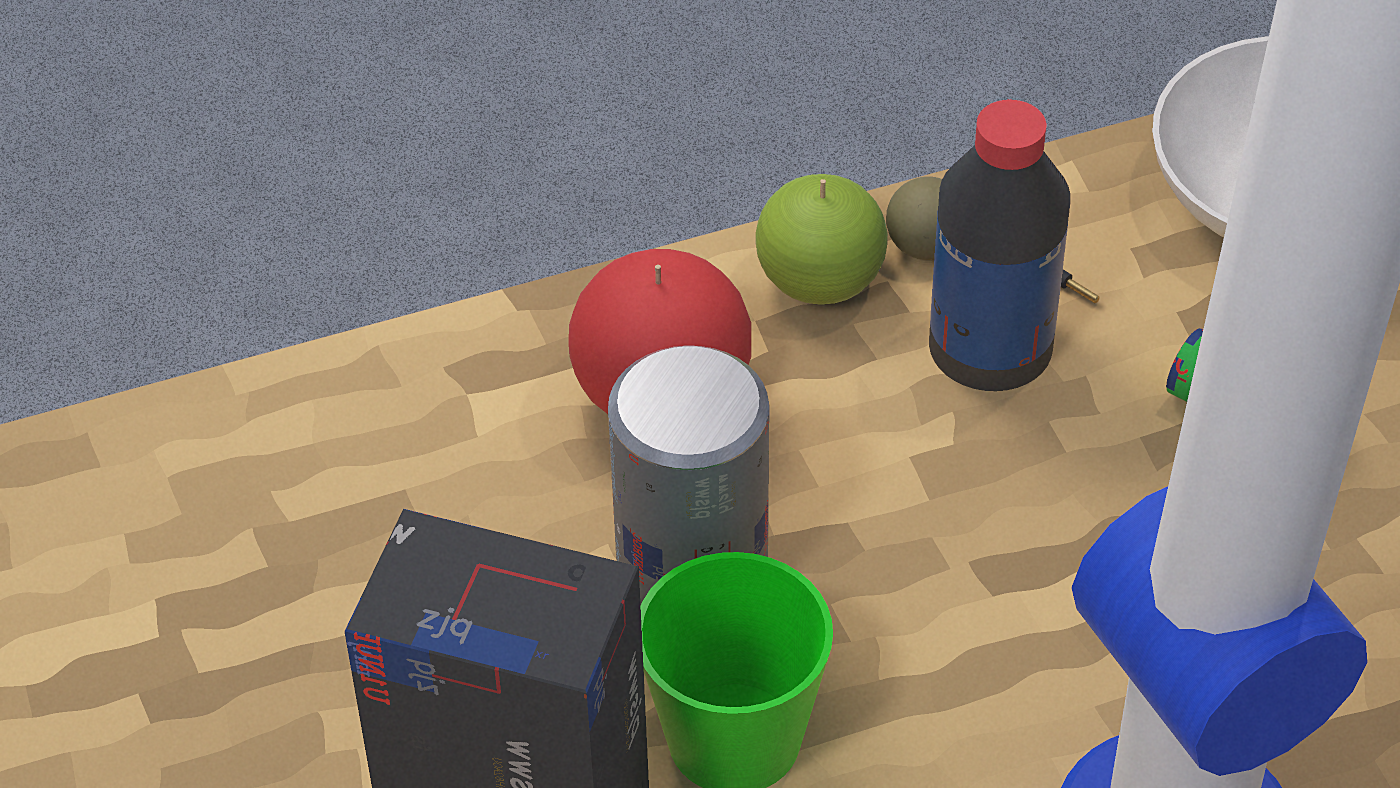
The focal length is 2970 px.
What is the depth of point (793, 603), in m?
1.217
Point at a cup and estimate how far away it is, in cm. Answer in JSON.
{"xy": [734, 659], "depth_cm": 125.3}
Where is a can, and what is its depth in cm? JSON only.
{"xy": [688, 460], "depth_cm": 119.3}
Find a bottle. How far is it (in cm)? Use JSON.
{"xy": [999, 254], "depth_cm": 130.2}
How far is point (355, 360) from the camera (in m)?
1.390
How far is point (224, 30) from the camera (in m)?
2.932
